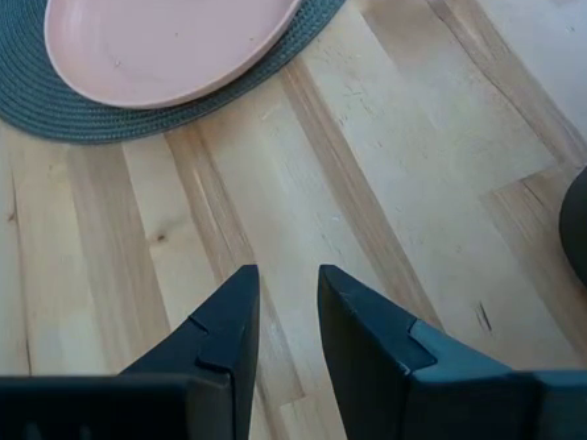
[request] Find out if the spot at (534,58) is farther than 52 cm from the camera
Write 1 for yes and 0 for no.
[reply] 0
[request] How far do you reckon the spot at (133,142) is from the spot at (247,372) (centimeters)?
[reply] 23.3 cm
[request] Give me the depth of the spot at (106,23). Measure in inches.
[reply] 11.6 in
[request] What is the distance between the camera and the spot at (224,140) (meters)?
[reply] 0.256 m
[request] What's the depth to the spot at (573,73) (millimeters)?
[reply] 224 mm
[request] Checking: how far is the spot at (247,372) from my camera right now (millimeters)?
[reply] 71 mm
